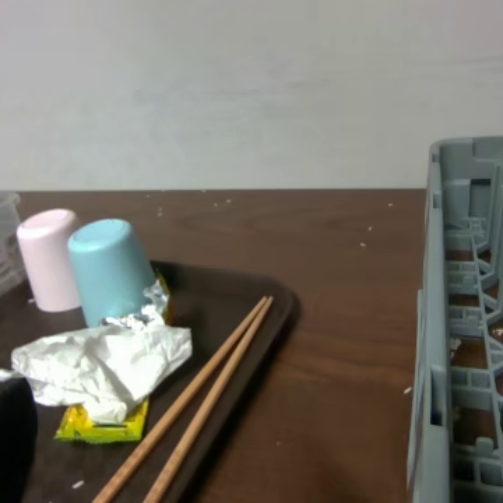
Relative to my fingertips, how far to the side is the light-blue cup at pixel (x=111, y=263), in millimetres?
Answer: Left 136 mm.
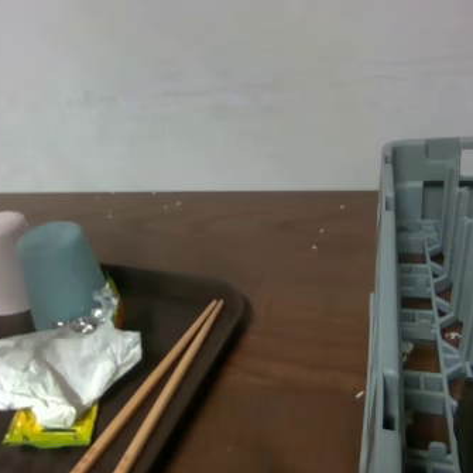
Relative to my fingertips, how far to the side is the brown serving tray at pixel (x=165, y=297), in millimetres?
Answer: Left 57 mm.
